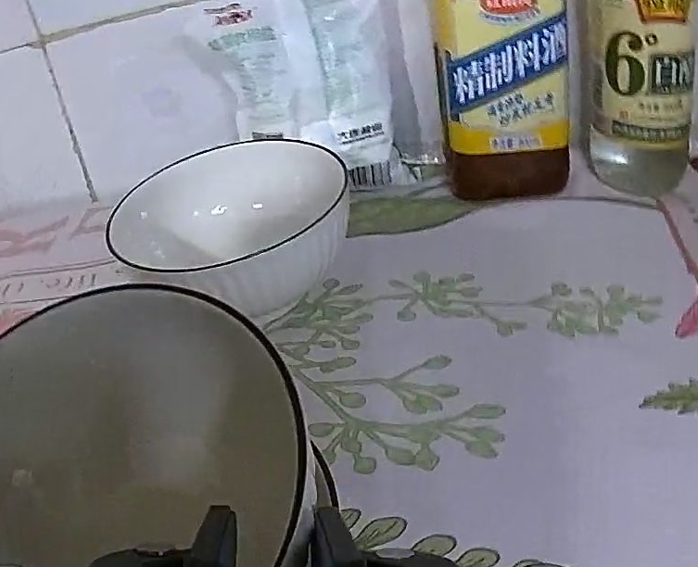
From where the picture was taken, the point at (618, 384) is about 28 cm away.
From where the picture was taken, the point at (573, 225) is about 38 cm away.
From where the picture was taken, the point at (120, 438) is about 16 cm away.
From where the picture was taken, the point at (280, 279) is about 30 cm away.
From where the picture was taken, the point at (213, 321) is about 16 cm away.
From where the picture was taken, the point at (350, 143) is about 41 cm away.
